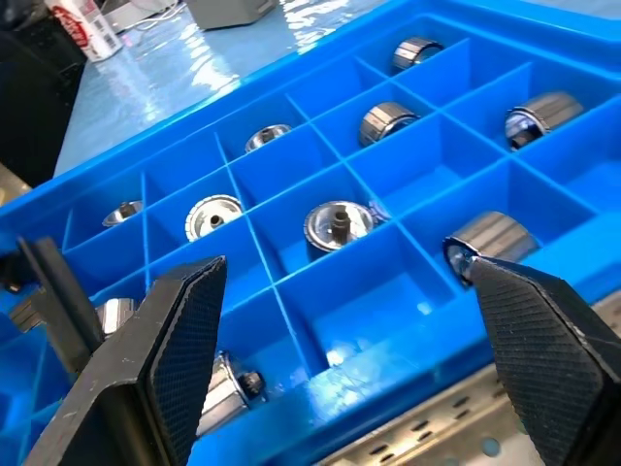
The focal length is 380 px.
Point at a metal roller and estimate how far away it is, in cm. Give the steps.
Position in the image: (492, 235)
Edges: (452, 268), (520, 224)
Size in pixels = sqrt((520 - 452)**2 + (268 - 224)**2) = 81 px
Physical size ~ 3.1 cm
Distance from the camera = focal length * physical size / size in pixels = 380 * 3.1 / 81 = 14.5 cm
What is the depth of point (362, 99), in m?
0.229
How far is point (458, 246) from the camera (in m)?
0.149
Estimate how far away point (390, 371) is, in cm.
10.1
